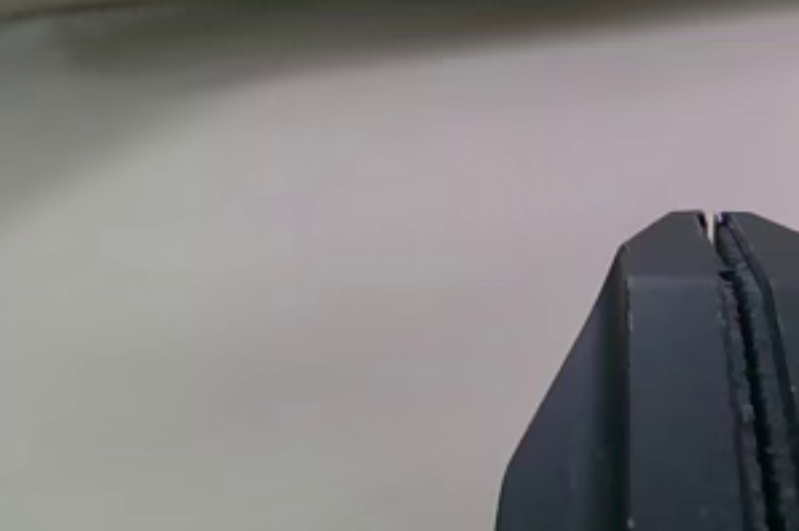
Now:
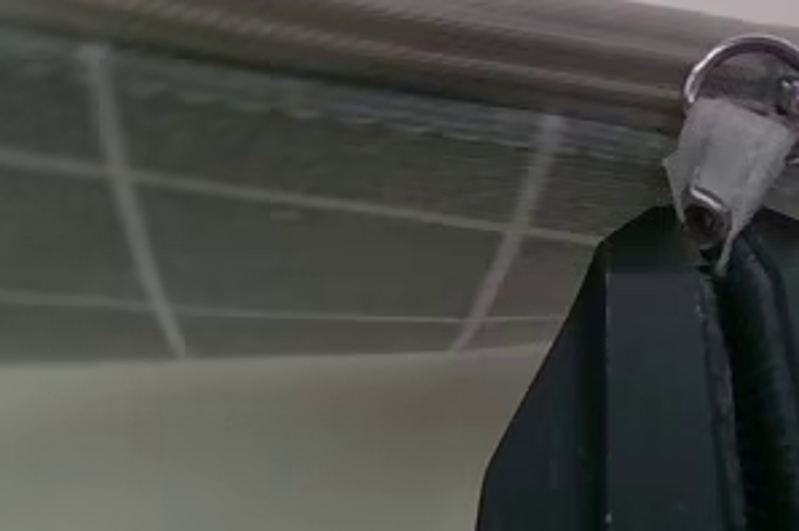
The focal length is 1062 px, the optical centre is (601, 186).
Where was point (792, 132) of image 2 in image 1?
moved
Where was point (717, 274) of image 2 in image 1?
on the gripper
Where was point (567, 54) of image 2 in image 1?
moved
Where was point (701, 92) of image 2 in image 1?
moved
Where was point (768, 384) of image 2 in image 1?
on the gripper
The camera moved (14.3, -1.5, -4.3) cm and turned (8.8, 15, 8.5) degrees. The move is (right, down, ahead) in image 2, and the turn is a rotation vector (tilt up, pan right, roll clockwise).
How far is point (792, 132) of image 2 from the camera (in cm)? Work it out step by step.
Match in image 1: it moved, so can't triangulate
Depth by eye ≈ 8.5 cm
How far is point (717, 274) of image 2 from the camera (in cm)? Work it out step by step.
Match in image 1: it moves with the camera, so can't triangulate
Depth by eye ≈ 8.0 cm
